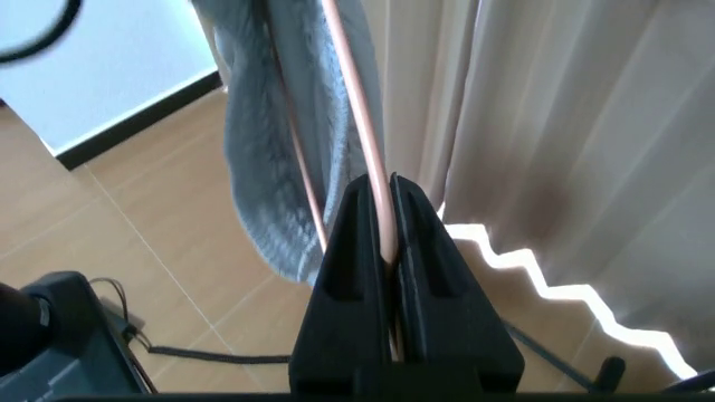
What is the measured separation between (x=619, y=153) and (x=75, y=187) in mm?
1922

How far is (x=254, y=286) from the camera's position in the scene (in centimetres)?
118.1

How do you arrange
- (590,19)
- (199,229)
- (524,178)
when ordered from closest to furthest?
(590,19) → (524,178) → (199,229)

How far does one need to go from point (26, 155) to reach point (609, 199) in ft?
7.56

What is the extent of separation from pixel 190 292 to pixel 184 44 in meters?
1.19

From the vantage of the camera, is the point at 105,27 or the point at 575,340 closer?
the point at 575,340

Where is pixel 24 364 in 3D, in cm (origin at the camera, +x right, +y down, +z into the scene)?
(-34.0, 16.5, 36.8)

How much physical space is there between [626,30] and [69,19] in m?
1.79

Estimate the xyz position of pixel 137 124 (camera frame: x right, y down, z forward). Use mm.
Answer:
(-1033, -374, 1708)

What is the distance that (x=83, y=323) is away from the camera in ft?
1.30

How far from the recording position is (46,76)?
143.5 centimetres

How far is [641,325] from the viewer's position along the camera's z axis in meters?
0.95

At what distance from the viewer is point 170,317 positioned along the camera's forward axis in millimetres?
1148

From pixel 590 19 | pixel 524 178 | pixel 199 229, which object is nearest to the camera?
pixel 590 19

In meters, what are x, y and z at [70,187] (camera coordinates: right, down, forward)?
(-1.227, -0.070, 1.545)

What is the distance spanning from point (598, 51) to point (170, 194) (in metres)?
1.46

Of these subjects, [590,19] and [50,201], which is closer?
[590,19]

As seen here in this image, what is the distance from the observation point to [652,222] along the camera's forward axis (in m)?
0.79

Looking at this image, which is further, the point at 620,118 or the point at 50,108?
the point at 50,108

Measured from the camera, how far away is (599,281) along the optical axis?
1023mm

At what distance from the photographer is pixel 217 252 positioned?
1272 mm

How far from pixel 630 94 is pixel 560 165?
0.733ft

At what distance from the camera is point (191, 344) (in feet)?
3.58
